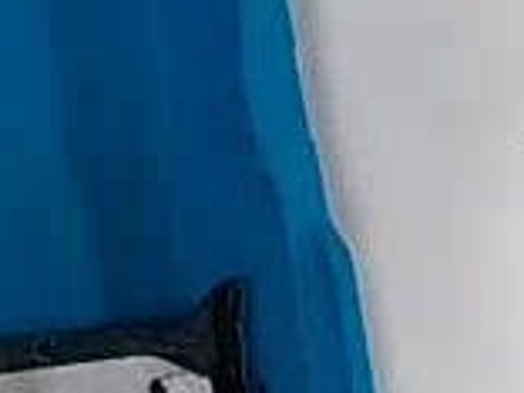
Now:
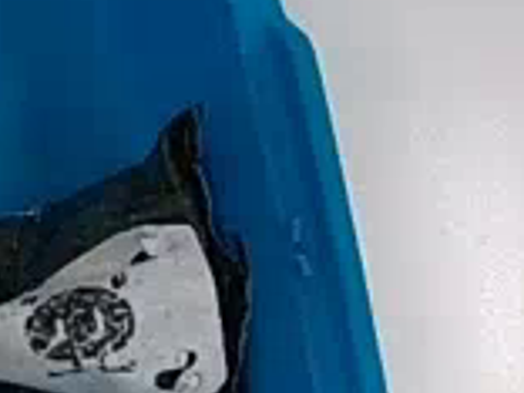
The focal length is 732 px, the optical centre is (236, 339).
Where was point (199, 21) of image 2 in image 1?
[258, 218]
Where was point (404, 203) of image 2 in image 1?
[450, 343]
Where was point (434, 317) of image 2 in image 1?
out of view
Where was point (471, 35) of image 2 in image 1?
out of view
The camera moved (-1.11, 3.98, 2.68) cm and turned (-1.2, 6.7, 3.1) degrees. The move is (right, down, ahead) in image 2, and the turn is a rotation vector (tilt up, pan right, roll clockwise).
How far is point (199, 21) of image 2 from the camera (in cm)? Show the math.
Same point in image 1: (258, 218)
Lens distortion: small
Without the rotation = (258, 218) rotated by (1.2, -6.7, -3.1) degrees = (165, 203)
Parallax in y = 203 - 21 = 182 px
Pixels from centre = 203 - 339 = -136 px
Depth = (focal length · move down - pixels from centre · move ahead) / parallax = (732 · 3.98 - (-136) · 2.68) / 182 = (2913.36 - (-364.48)) / 182 = 3277.84 / 182 = 18.0 cm
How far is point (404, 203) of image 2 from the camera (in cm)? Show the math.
Same point in image 1: (450, 343)
Lens distortion: small
Without the rotation = (450, 343) rotated by (1.2, -6.7, -3.1) degrees = (359, 319)
Parallax in y = 319 - 203 = 116 px
Pixels from centre = 319 - 339 = -20 px
Depth = (focal length · move down - pixels from centre · move ahead) / parallax = (732 · 3.98 - (-20) · 2.68) / 116 = (2913.36 - (-53.6)) / 116 = 2966.96 / 116 = 25.6 cm
